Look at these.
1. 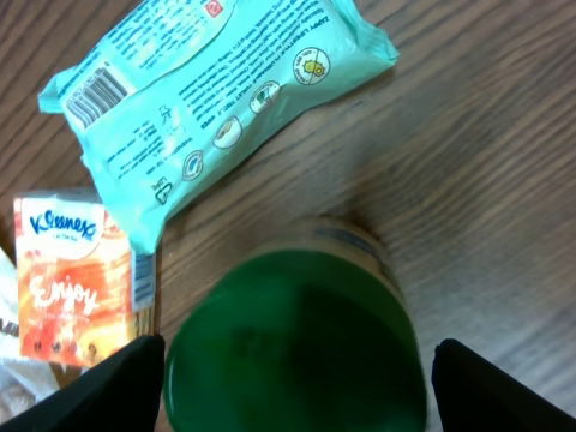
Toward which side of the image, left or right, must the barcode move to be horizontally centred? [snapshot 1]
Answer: right
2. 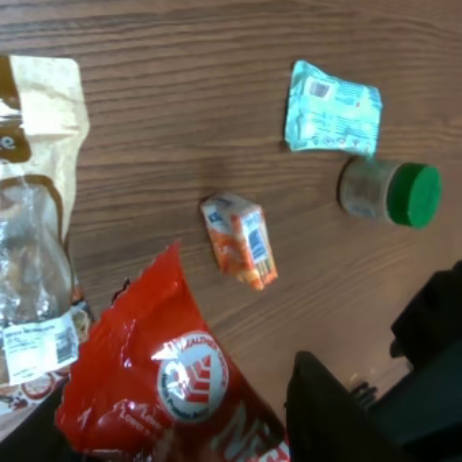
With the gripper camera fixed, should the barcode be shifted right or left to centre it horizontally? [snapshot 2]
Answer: right
